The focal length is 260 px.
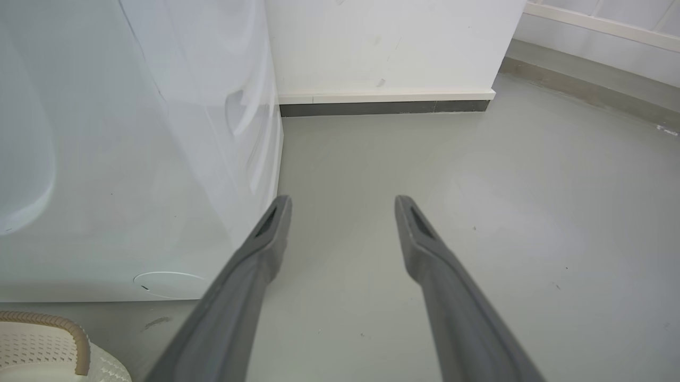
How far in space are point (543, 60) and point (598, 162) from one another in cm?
60.0

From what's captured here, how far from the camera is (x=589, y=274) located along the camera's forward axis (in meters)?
0.50

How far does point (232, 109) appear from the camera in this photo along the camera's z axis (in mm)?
325

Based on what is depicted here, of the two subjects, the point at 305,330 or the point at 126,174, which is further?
the point at 305,330

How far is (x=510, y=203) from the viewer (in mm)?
619

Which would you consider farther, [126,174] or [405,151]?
[405,151]

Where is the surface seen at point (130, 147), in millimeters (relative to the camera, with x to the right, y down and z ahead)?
(-157, -29, 196)

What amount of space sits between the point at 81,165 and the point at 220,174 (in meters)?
0.11

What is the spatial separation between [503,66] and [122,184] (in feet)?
4.50

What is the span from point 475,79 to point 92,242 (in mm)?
950

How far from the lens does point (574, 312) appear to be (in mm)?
447

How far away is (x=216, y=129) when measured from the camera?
0.27 m

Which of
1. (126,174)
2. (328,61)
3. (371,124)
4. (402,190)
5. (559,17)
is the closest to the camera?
(126,174)

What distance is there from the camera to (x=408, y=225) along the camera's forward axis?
9.7 centimetres

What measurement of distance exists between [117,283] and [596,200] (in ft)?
3.27

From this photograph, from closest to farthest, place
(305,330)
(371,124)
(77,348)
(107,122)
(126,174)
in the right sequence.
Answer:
(107,122), (126,174), (77,348), (305,330), (371,124)

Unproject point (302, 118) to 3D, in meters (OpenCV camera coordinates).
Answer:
(-0.116, -0.225, 0.862)

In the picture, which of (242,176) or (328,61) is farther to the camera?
(328,61)

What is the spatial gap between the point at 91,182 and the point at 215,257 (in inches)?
6.04

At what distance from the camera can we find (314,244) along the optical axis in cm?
54.2

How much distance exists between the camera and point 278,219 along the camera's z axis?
0.10 meters

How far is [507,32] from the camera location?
0.71 meters

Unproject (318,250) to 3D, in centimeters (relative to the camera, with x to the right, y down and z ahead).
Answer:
(-4.0, 12.9, 53.3)
